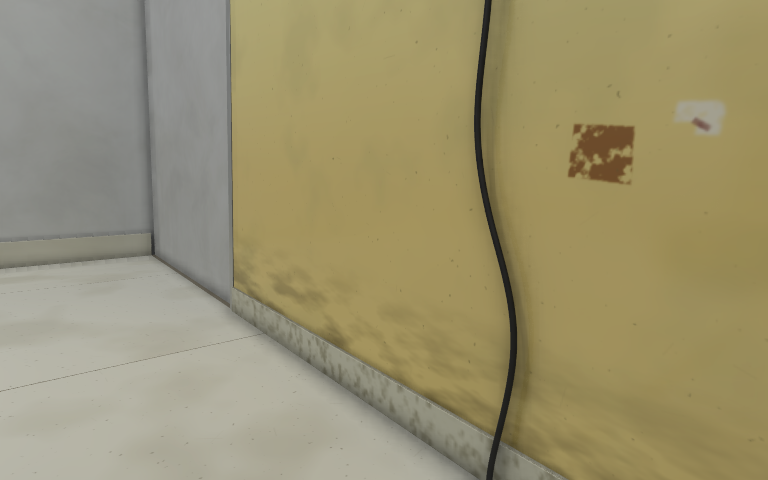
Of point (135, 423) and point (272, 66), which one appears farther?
point (272, 66)

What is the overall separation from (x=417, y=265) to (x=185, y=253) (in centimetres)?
101.6

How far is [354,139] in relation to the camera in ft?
2.289

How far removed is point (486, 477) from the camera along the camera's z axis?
515 millimetres

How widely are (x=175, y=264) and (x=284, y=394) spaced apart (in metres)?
0.930

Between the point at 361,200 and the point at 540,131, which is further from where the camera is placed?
the point at 361,200

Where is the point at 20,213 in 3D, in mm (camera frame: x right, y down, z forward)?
(-1098, -80, 1411)

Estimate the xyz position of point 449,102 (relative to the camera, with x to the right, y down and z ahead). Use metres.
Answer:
(0.077, -0.162, 0.550)

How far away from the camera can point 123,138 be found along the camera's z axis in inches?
61.20

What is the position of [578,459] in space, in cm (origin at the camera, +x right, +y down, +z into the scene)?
(19.1, 21.6, 45.9)

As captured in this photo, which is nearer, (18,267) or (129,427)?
(129,427)

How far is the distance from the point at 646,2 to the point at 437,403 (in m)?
0.485

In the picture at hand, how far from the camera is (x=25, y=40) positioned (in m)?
1.356

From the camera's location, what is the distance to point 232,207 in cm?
106.8

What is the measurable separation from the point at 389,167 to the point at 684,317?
0.389m

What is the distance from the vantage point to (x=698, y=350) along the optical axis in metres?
0.372

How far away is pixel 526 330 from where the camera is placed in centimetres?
49.3

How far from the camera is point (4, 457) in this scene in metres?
0.556

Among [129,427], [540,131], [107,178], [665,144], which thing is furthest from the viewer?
[107,178]

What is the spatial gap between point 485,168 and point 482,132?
0.131 ft

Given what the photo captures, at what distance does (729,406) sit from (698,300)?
82 mm

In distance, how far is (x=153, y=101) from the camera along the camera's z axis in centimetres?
154.0

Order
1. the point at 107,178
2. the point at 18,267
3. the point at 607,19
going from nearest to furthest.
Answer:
the point at 607,19 → the point at 18,267 → the point at 107,178
